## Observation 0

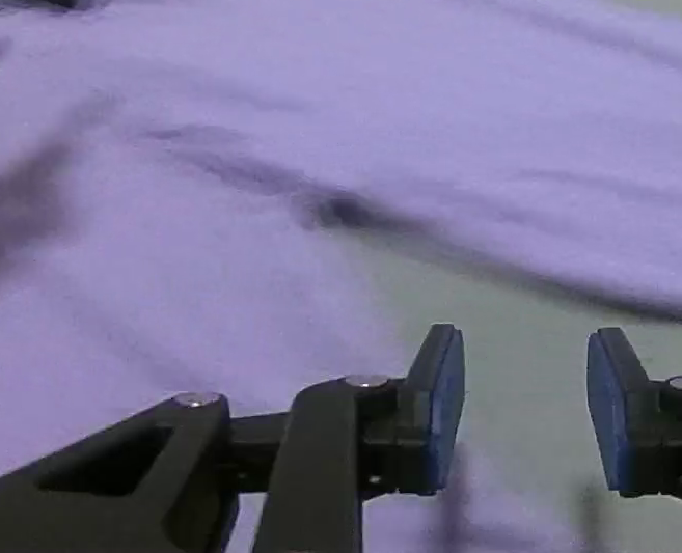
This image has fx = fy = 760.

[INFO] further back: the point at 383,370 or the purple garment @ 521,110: purple garment @ 521,110
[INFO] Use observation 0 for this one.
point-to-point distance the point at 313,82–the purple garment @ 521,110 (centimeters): 8.0
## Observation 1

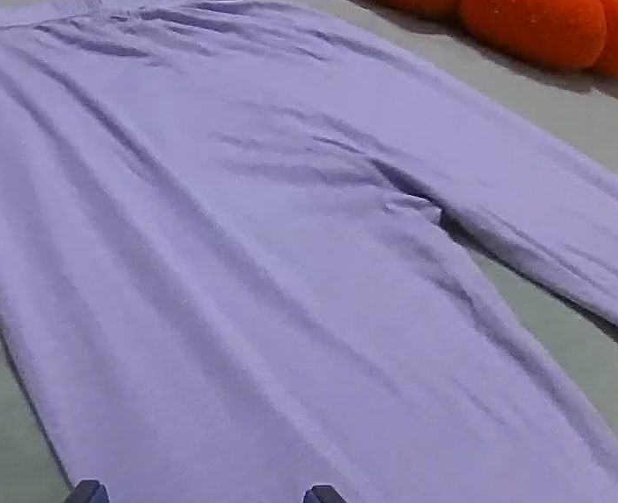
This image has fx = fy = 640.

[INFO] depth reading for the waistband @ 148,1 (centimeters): 39.1
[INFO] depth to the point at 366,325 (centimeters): 22.1
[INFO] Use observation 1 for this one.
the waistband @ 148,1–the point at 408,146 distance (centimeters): 19.5
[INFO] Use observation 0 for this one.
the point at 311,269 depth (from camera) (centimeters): 23.4
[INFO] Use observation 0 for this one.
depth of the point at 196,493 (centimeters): 8.1
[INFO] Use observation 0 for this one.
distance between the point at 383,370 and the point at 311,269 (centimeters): 4.0
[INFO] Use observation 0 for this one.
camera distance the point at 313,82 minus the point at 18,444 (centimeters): 8.4
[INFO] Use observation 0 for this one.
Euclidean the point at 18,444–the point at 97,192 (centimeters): 9.5
